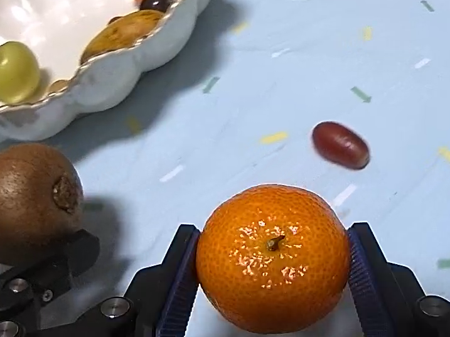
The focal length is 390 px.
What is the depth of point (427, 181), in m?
0.189
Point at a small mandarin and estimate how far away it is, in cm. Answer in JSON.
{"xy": [272, 250], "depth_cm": 9.8}
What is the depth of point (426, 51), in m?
0.251
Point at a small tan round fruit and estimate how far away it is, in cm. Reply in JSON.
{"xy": [24, 196], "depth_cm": 13.0}
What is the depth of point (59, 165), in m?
0.148
